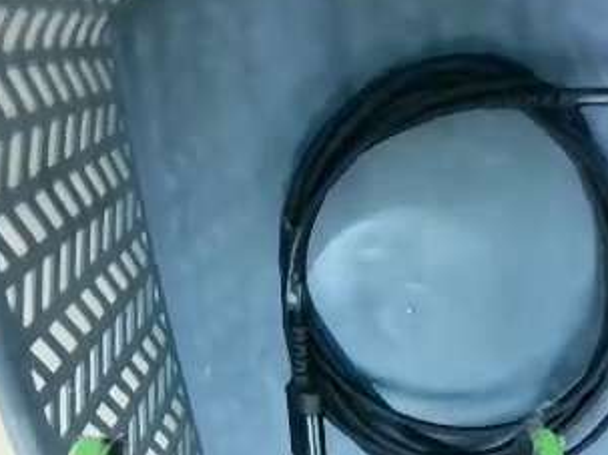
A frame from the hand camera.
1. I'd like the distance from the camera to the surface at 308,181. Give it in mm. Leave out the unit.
269
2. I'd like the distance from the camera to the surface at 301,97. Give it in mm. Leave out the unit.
270
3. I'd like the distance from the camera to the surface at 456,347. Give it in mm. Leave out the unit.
299
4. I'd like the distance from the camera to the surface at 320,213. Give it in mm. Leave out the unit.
283
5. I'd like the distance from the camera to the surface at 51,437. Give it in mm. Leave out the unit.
189
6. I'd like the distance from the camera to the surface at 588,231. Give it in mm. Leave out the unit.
280
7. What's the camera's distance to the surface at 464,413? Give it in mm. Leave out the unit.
308
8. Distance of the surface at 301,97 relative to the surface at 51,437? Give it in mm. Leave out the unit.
152
